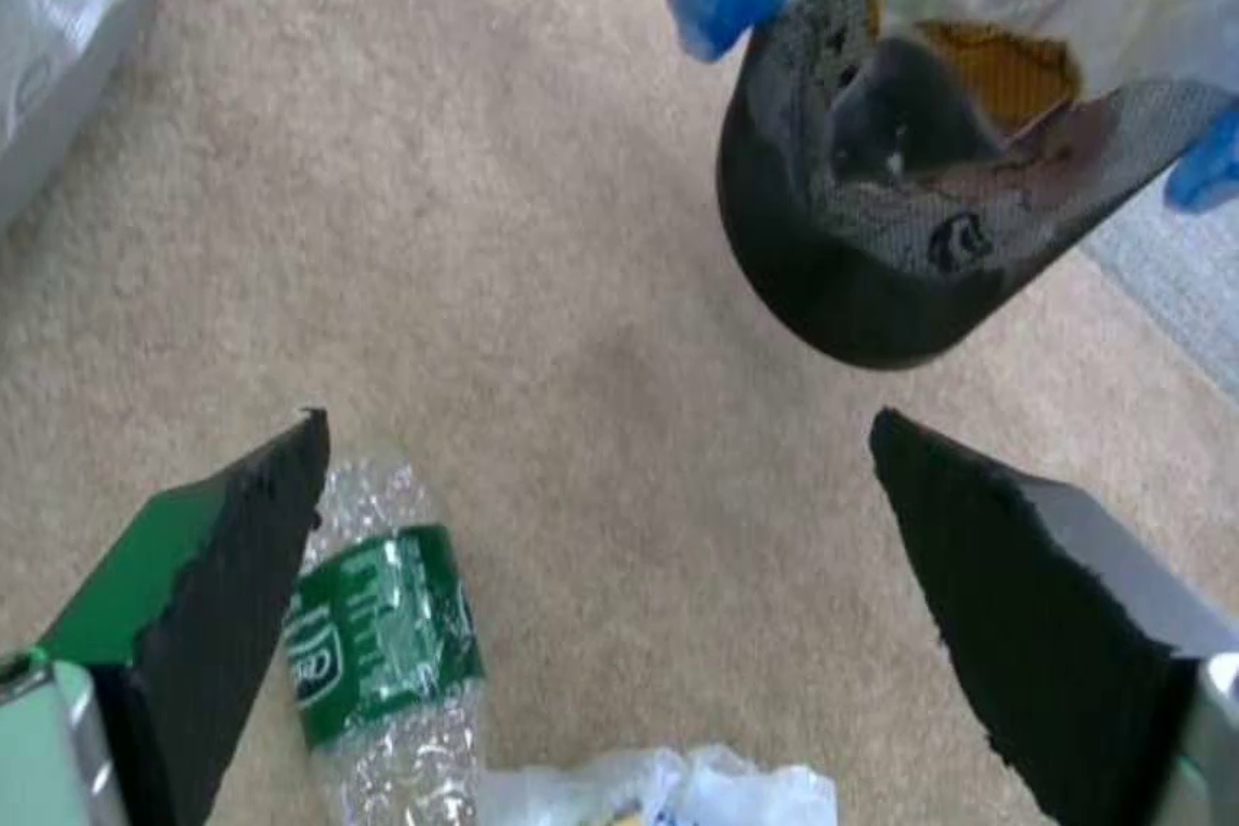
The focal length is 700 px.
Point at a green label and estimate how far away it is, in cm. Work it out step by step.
Pixel: (376, 627)
Opposite edges: (286, 658), (467, 607)
Size in the image = √((467 - 286)² + (658 - 607)²) = 188 px
Actual size ≈ 7.6 cm
Distance from the camera = focal length · actual size / size in the image = 700 · 7.6 / 188 = 28.3 cm
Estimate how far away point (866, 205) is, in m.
0.344
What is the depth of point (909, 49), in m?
0.301
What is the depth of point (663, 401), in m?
0.448
